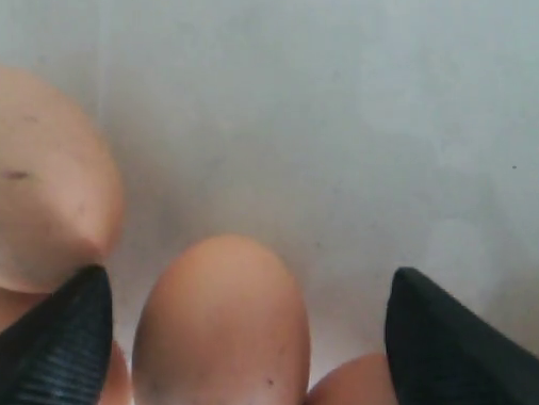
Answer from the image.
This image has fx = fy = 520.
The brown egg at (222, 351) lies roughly 1.6 cm from the fingertips.
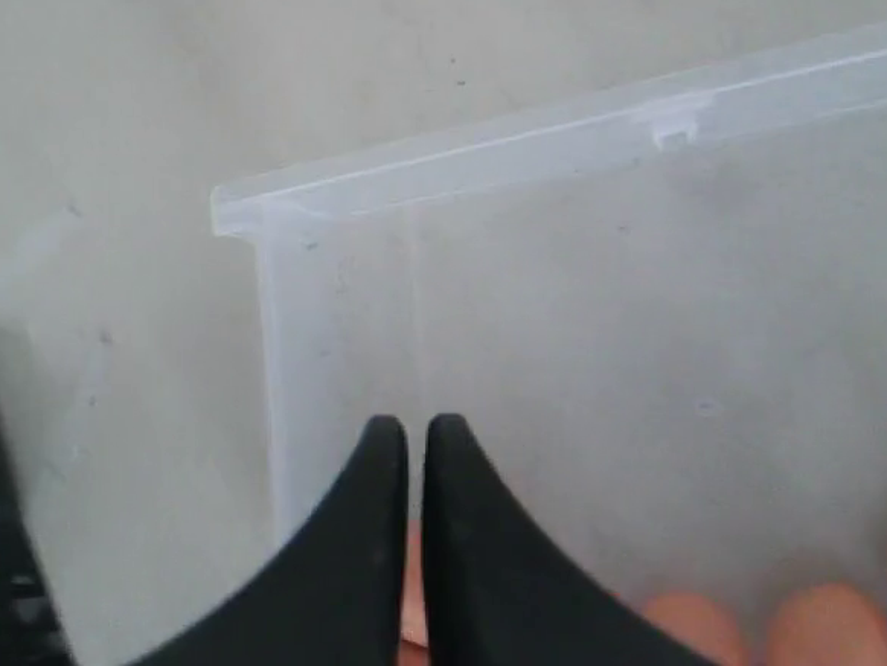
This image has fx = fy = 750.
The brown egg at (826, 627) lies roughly 20.4 cm from the fingertips.
